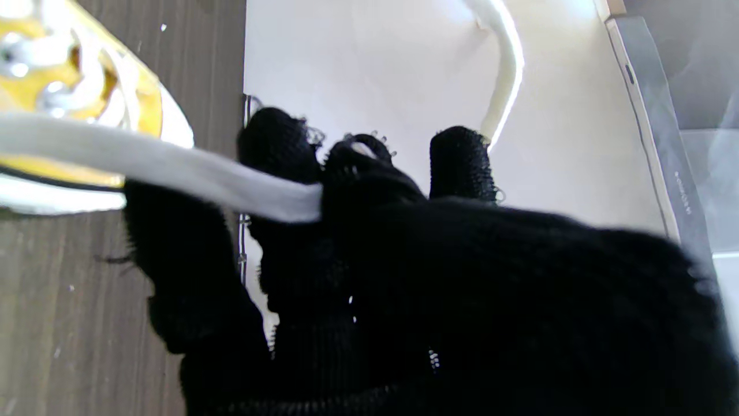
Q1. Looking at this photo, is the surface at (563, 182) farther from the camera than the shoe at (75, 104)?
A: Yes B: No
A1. A

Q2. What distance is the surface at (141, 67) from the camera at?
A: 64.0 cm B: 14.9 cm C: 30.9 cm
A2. B

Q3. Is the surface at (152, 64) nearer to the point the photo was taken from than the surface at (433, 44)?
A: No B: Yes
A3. B

